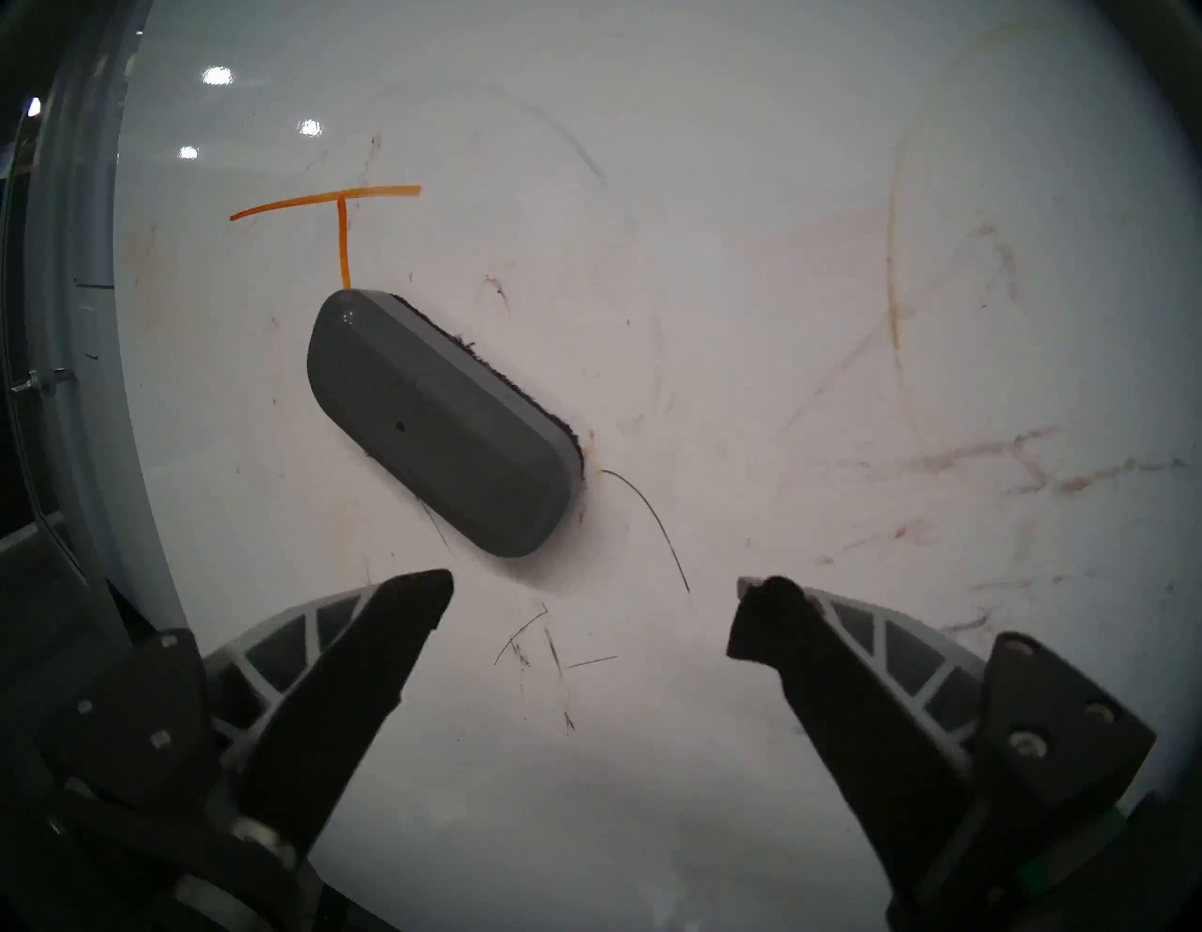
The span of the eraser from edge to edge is 58 mm.
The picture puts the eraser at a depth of 162 mm.
